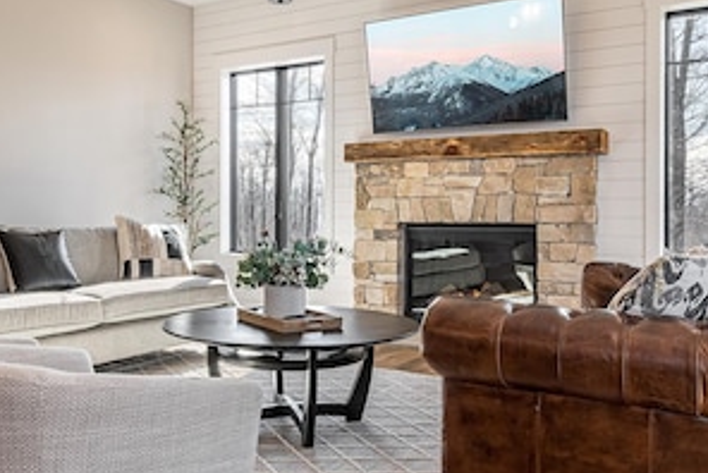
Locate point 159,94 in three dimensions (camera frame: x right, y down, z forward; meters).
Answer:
(-1.76, -1.29, 6.71)

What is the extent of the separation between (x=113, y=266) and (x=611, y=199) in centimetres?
346

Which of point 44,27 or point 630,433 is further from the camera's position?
point 44,27

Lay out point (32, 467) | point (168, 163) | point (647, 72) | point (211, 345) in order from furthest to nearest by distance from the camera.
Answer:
point (168, 163)
point (647, 72)
point (211, 345)
point (32, 467)

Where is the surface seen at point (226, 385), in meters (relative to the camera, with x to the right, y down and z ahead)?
(-0.31, 0.35, 1.81)

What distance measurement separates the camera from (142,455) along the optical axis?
1.64m

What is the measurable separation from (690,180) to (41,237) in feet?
13.8

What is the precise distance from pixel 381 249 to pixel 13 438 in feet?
15.1

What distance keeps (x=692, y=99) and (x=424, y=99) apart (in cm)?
186

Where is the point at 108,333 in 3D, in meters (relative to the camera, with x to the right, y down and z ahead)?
(-1.46, 0.57, 4.49)

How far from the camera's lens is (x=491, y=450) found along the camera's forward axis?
7.00 feet

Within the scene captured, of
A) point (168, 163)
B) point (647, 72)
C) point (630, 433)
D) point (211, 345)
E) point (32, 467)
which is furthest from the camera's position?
point (168, 163)

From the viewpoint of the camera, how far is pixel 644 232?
4.98 metres

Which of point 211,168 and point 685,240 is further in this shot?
point 211,168

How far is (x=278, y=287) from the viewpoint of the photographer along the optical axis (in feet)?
11.7

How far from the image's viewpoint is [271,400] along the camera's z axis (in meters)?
3.85

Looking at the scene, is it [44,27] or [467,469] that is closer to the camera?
[467,469]

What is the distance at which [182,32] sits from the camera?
22.8 ft

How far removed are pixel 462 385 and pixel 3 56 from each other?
464 cm

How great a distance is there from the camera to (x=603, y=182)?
202 inches

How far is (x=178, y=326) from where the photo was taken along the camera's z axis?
3495 millimetres

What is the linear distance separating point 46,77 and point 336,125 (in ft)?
7.58

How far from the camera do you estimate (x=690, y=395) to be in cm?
181
